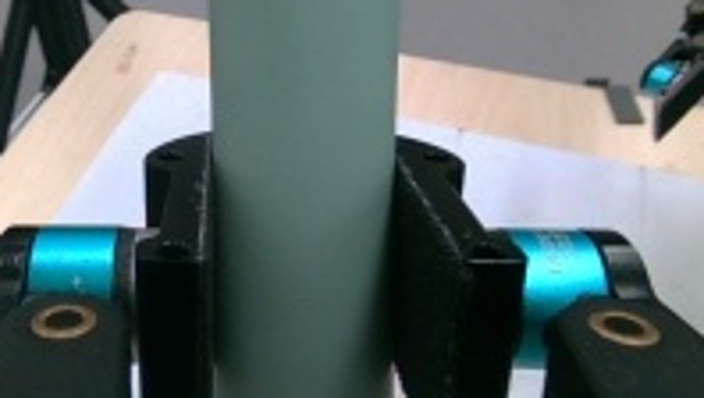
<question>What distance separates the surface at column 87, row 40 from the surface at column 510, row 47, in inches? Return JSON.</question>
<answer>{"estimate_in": 35.0}</answer>
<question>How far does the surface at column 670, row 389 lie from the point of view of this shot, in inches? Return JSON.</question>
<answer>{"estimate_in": 2.6}</answer>
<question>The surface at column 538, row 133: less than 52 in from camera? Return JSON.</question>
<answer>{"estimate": true}</answer>
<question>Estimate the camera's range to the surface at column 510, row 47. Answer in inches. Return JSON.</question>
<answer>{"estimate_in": 67.2}</answer>
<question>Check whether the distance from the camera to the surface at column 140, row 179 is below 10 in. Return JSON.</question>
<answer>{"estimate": false}</answer>
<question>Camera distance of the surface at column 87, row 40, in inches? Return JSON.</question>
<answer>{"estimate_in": 58.1}</answer>
